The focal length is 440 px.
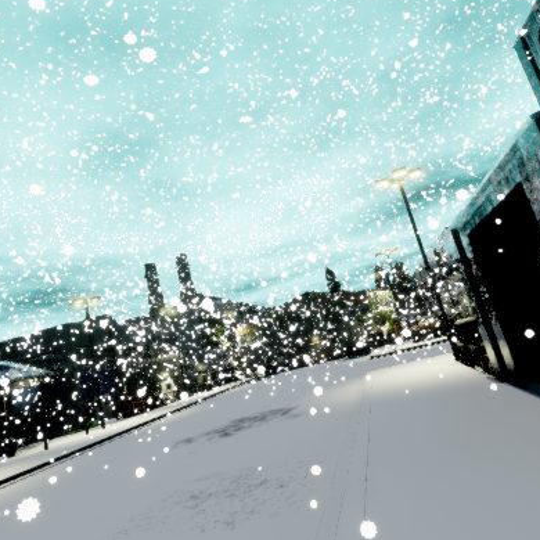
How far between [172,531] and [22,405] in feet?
143

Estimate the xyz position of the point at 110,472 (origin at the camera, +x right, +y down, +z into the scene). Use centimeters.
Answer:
(-567, 712, 1600)

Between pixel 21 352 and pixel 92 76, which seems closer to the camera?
pixel 92 76

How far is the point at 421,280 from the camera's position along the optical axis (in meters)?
79.6

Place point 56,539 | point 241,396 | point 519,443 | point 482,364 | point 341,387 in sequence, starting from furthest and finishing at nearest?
point 241,396, point 341,387, point 482,364, point 56,539, point 519,443

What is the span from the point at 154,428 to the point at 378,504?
23.6m

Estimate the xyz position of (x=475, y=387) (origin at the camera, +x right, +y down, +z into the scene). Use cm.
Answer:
(625, 352, 1388)

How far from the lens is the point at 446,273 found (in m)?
48.4

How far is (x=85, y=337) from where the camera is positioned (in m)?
46.9

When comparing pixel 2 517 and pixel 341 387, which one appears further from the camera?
pixel 341 387

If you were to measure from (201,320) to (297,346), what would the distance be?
1525 centimetres

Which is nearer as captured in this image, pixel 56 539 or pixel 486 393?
pixel 56 539

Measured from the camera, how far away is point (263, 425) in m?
18.2

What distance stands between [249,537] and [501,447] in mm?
4403

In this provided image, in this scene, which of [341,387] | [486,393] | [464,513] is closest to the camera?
[464,513]

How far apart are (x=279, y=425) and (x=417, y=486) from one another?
10940 mm

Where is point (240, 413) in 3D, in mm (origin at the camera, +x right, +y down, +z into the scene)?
(-1641, 7714, 24560)

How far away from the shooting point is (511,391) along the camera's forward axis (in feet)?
39.5

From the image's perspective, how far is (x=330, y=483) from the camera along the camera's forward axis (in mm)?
8888

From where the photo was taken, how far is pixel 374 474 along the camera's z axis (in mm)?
7935

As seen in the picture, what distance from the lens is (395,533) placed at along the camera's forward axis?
551cm

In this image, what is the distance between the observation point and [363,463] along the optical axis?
8621 millimetres

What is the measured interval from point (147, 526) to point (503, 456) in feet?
21.9
